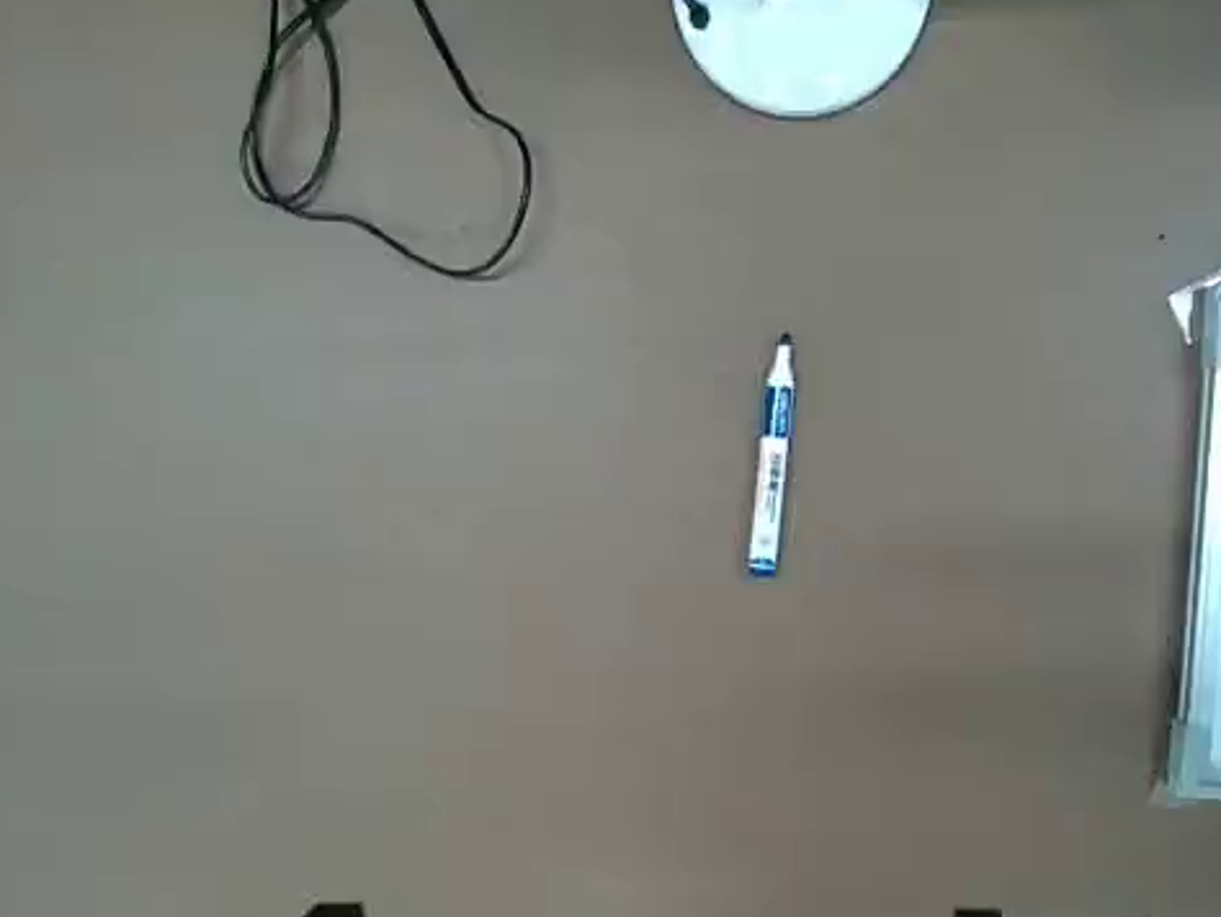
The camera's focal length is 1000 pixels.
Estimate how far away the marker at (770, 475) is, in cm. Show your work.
Real size ~ 13.7 cm
Opposite edges: (761, 576), (785, 335)
Size in the image = sqrt((785 - 761)**2 + (576 - 335)**2) = 242 px
Depth = focal length * real size / size in the image = 1000 * 13.7 / 242 = 56.6 cm
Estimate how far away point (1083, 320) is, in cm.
55.9
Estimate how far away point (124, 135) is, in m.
0.559
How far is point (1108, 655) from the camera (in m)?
0.588
